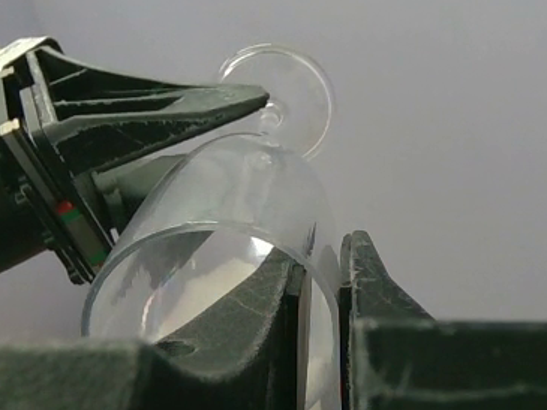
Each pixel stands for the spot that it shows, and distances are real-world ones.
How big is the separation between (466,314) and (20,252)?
1.798 ft

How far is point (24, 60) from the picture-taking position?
11.07 inches

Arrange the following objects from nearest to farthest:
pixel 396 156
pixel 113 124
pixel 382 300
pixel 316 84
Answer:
1. pixel 382 300
2. pixel 113 124
3. pixel 316 84
4. pixel 396 156

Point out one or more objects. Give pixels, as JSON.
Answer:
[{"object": "glass wall", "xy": [216, 219]}]

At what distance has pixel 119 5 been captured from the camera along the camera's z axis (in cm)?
71.7

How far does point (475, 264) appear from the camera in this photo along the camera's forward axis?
64.7cm

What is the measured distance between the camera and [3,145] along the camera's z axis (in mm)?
217

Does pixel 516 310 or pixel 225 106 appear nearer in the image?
pixel 225 106

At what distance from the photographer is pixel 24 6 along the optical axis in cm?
75.5

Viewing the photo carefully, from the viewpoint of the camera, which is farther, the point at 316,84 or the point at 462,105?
the point at 462,105

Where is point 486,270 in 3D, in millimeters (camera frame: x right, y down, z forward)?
(239, 74, 644)

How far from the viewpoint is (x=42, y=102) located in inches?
9.31

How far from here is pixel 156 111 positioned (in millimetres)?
226

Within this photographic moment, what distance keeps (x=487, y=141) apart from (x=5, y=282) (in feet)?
1.895

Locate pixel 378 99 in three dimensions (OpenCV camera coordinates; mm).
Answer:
(113, -114, 623)

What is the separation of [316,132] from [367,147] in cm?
34.8

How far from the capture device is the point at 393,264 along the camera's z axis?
2.281 ft

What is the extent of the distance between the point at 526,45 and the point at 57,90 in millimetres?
443
